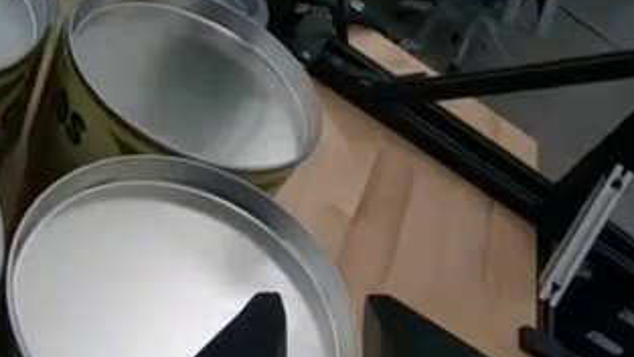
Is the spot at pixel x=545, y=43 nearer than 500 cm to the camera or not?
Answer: yep
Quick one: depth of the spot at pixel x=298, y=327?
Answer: 12.9 cm
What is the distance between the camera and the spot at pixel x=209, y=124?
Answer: 15.6 cm
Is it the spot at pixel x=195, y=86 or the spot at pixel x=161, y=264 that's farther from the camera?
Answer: the spot at pixel x=195, y=86
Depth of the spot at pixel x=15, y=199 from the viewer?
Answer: 16.4 cm
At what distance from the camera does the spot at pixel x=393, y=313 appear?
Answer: 9.5 cm
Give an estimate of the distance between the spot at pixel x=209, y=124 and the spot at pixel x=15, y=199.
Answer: 5.6 cm
